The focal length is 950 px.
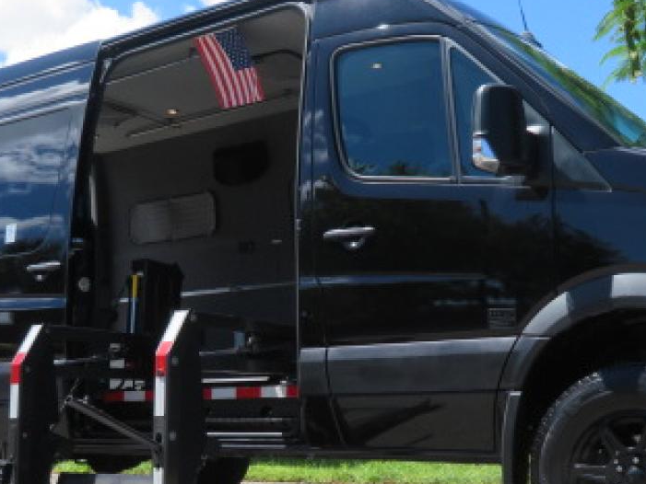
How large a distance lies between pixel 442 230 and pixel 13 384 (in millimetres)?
2287

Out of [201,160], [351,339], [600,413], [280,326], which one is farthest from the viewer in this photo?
[201,160]

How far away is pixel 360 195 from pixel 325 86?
655mm

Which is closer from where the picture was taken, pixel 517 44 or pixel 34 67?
pixel 517 44

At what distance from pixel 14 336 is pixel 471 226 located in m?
3.08

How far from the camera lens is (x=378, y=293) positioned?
175 inches

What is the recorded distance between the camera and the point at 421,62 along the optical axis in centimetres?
460

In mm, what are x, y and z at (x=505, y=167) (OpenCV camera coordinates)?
(786, -317, 4075)

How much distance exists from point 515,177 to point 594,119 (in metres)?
0.46

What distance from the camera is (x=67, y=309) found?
223 inches

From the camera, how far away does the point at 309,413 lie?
4627mm

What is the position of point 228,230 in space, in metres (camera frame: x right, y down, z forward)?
(-0.79, -0.09, 7.92)

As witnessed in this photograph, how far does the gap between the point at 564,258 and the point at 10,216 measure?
146 inches

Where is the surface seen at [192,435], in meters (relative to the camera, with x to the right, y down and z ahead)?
(-0.61, 0.91, 4.40)

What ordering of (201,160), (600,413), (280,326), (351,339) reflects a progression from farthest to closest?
(201,160) → (280,326) → (351,339) → (600,413)

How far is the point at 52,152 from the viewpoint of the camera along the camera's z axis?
6.04 meters

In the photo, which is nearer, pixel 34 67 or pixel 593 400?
pixel 593 400

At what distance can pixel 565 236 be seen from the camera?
4.00 meters

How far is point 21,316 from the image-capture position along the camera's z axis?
5831 millimetres

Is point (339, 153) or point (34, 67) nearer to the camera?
point (339, 153)

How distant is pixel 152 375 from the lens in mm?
5741

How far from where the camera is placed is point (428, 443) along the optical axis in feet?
14.0

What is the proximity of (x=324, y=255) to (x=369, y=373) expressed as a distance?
2.08 feet
